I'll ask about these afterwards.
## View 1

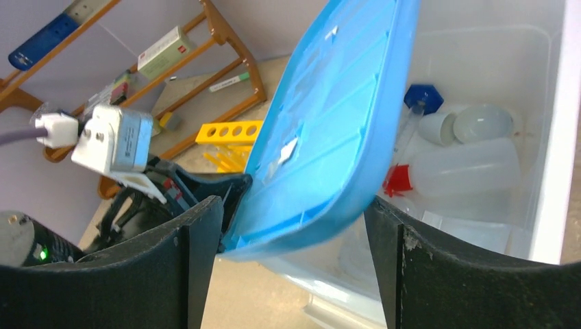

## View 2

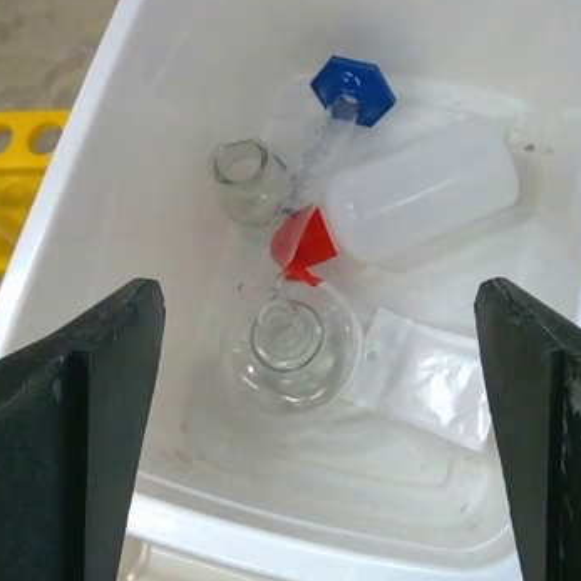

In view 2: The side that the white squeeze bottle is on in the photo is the right.
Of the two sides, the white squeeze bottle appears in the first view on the right.
